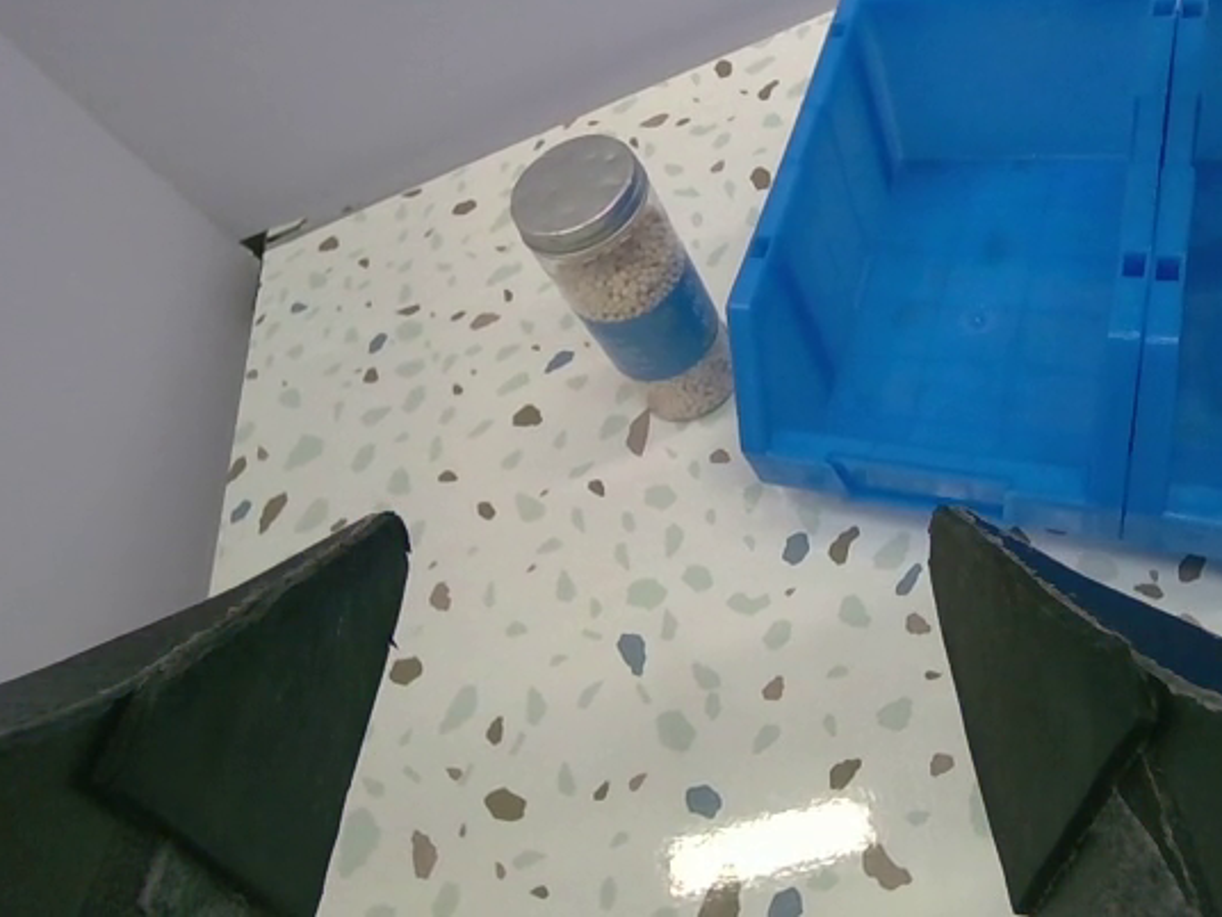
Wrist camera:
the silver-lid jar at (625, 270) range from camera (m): 0.378
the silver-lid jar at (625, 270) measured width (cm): 5.6
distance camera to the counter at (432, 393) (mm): 540
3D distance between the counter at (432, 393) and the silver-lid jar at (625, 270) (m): 0.217
